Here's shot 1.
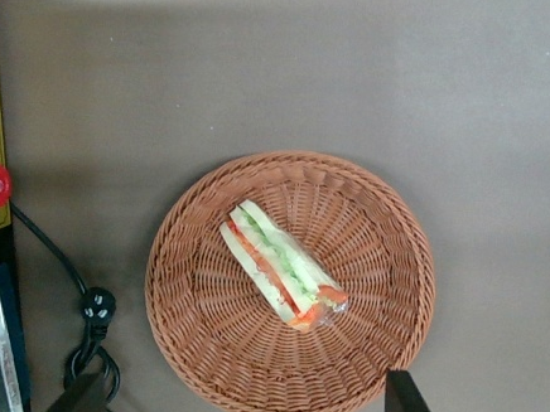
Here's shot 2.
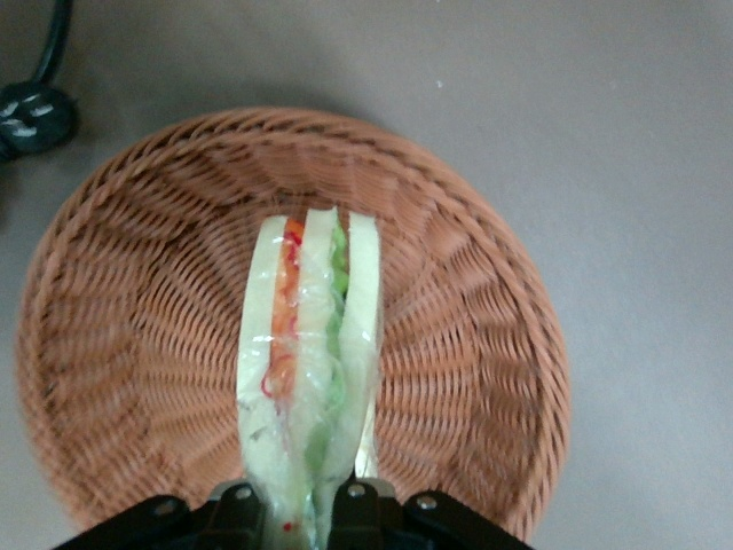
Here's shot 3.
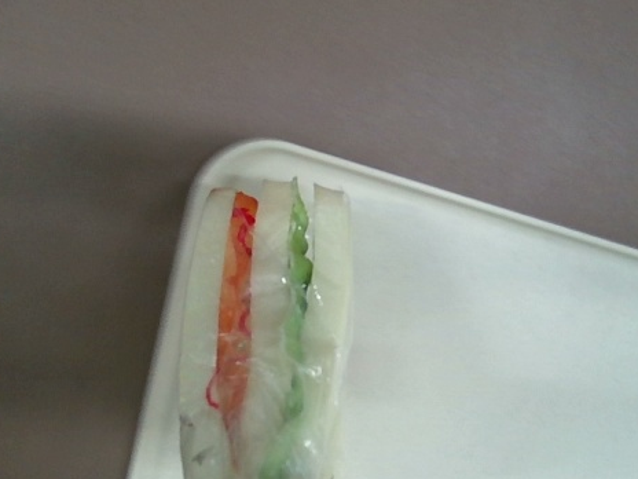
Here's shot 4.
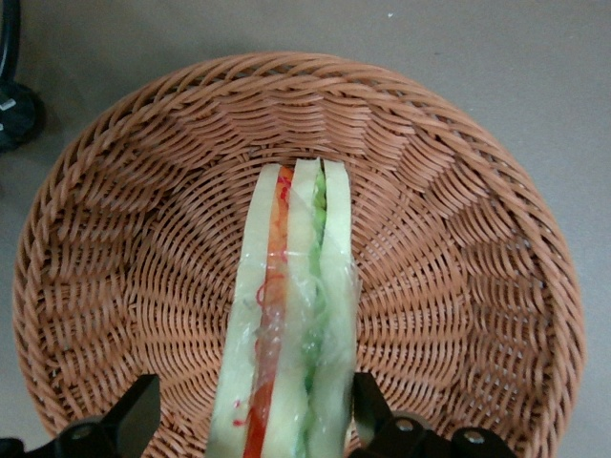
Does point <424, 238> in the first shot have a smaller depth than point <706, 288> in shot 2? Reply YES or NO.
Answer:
NO
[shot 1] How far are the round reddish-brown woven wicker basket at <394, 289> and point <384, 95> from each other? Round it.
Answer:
21 cm
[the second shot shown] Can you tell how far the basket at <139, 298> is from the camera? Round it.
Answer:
27 cm
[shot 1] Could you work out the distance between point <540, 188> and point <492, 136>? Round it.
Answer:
8 cm
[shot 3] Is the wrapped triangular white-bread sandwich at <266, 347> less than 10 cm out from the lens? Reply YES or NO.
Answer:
NO
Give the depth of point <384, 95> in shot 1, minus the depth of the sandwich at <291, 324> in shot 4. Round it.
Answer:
37 cm
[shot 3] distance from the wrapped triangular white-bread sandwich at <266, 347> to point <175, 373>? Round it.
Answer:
13 cm
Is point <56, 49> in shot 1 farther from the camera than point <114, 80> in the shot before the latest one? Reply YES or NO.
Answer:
YES
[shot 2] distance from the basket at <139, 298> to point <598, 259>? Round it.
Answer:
27 cm
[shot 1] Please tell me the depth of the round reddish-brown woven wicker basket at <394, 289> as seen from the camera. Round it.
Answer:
53 cm
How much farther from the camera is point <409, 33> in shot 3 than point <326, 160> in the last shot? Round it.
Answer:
4 cm
